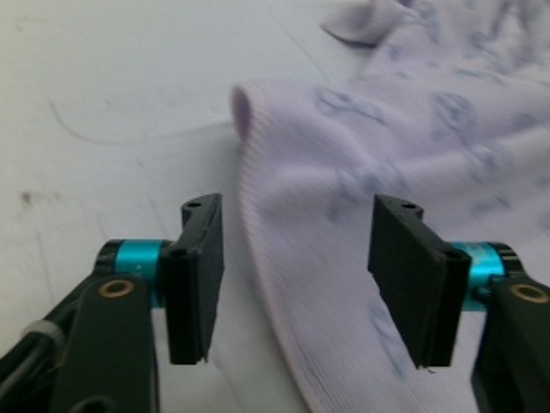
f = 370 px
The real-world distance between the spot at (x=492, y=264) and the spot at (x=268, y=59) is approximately 7 inches.
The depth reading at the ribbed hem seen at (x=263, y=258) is 4 inches.
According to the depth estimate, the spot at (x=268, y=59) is 9 inches from the camera.
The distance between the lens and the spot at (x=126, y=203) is 5 inches.
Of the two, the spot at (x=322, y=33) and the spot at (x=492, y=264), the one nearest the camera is the spot at (x=492, y=264).
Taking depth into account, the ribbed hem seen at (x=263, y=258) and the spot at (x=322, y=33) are 8 inches apart.
